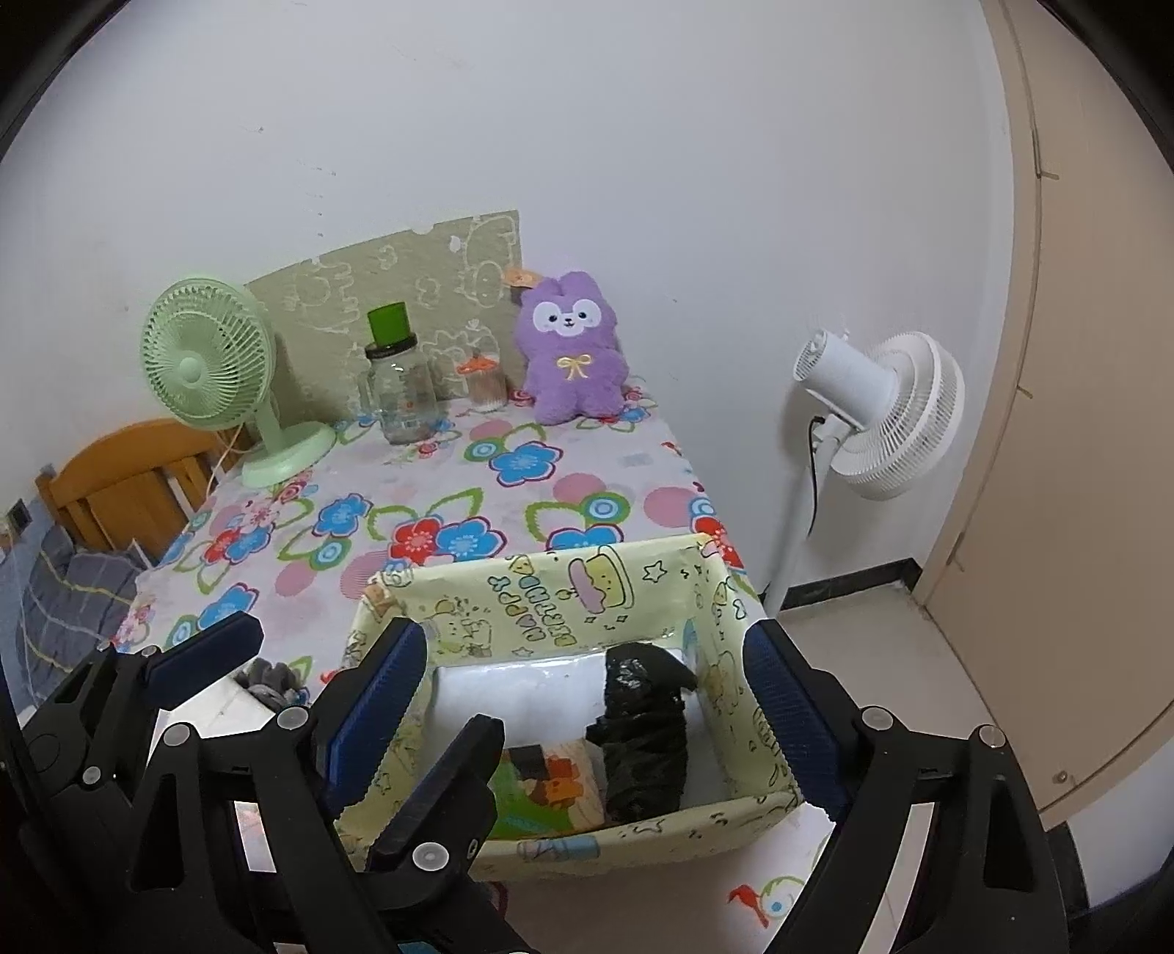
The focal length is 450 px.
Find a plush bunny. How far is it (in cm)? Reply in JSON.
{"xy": [577, 372], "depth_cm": 55.4}
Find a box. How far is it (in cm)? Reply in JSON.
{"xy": [670, 591], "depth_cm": 25.6}
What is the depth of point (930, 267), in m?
0.601
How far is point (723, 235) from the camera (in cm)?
58.5
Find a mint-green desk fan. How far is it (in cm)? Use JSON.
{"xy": [210, 352], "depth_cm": 38.1}
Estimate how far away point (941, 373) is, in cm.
46.3
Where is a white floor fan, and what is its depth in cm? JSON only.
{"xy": [894, 398], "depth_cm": 54.3}
